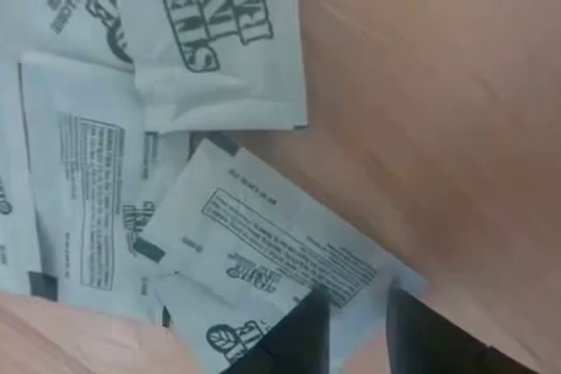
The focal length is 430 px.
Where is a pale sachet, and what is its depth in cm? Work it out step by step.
Position in the image: (215, 48)
Edge pixels: (134, 66), (302, 62)
Apparent span = sqrt((302 - 134)^2 + (66 - 62)^2) = 168 px
True span ≈ 3.4 cm
Distance from the camera = focal length * true span / apparent span = 430 * 3.4 / 168 = 8.7 cm
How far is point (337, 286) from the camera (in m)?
0.106
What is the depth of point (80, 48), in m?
0.087
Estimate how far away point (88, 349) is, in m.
0.117
